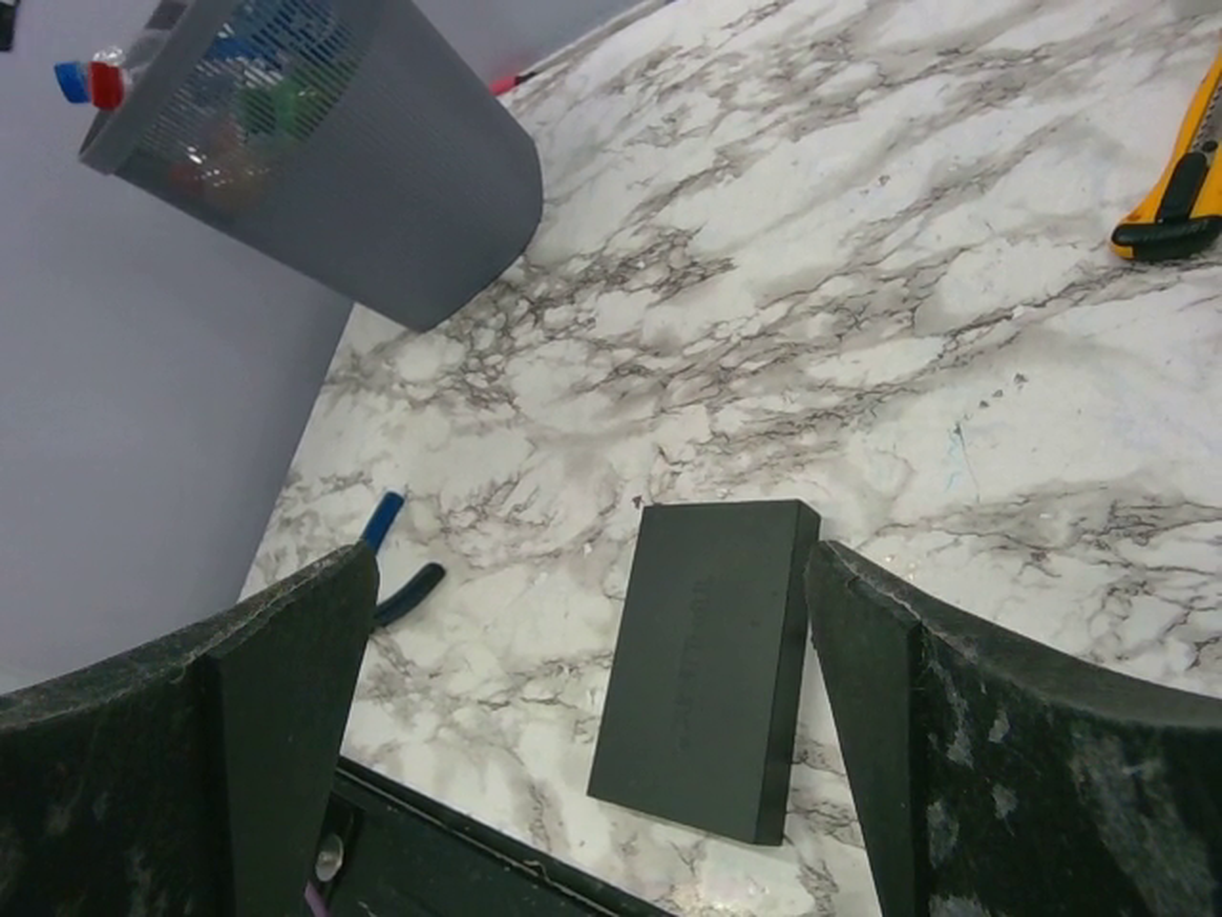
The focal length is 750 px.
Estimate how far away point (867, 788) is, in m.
0.113
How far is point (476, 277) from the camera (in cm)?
68.8
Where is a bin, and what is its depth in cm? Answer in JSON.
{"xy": [325, 132], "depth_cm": 54.9}
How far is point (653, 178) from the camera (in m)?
0.598
